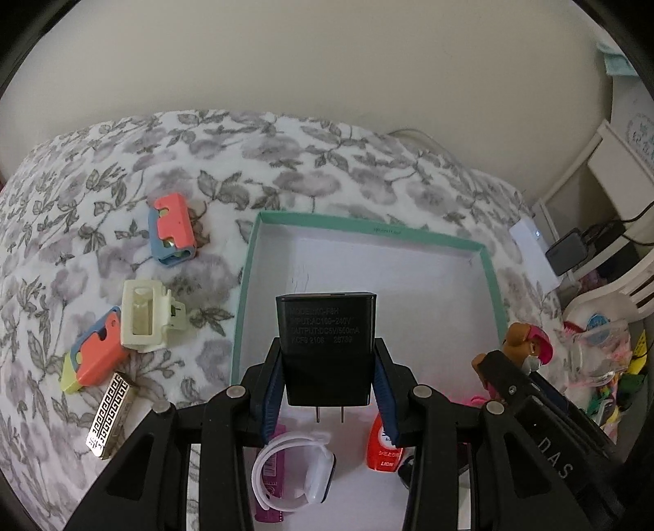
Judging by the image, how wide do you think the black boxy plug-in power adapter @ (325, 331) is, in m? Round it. 0.04 m
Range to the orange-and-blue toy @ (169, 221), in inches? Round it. 7 in
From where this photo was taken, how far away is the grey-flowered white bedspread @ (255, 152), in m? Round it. 0.27 m
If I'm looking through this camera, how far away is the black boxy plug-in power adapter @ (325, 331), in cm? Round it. 10 cm
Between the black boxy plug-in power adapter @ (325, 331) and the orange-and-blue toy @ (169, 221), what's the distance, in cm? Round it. 18 cm
